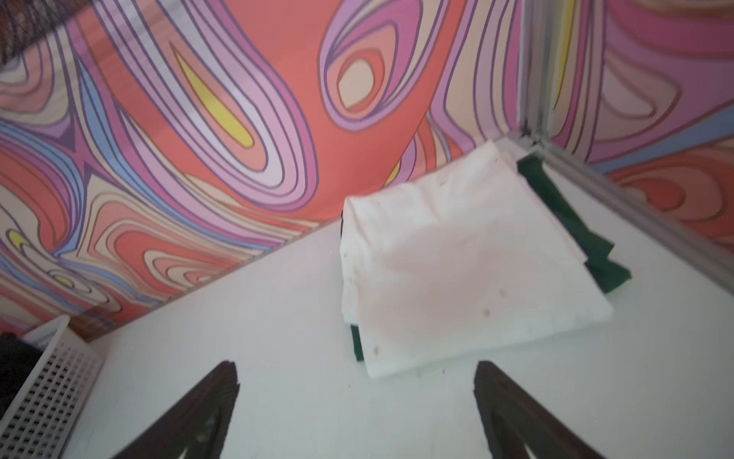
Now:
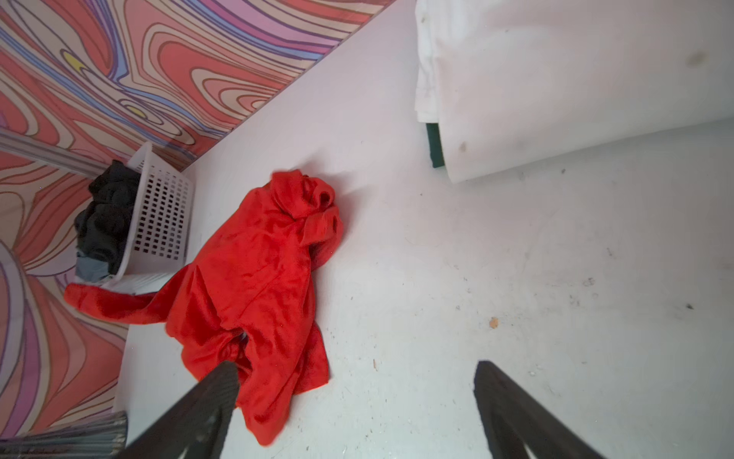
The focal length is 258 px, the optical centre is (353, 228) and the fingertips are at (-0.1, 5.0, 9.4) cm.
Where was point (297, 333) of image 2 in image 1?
out of view
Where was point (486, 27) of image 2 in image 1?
[386, 268]
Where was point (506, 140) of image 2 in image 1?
[404, 350]
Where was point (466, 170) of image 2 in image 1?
[379, 368]
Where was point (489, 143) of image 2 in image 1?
[394, 350]
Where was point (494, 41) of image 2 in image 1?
[393, 279]
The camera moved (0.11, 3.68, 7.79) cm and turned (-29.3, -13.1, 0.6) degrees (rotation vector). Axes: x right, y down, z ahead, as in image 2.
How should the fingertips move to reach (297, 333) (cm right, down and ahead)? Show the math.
Same point in image 1: out of view, so can't triangulate
Depth: about 26.8 cm
Right of the camera: about -5.8 cm
Down from the camera: about 10.2 cm
Offset = (right, down, depth) - fingertips = (-5.8, 10.2, 26.8) - (-0.1, 5.0, 9.4) = (-5.7, 5.2, 17.4) cm
Would the fingertips close on that exact spot? no
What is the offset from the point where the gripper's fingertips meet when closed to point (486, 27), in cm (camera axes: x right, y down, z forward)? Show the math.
Same point in image 1: (386, 268)
Lens distortion: small, but non-square pixels can throw off triangulation
Depth: about 21.0 cm
Right of the camera: about 10.9 cm
Down from the camera: about -15.4 cm
Offset = (right, down, depth) - fingertips = (10.9, -15.4, 21.0) - (-0.1, 5.0, 9.4) = (11.0, -20.4, 11.6) cm
Would the fingertips close on that exact spot? no
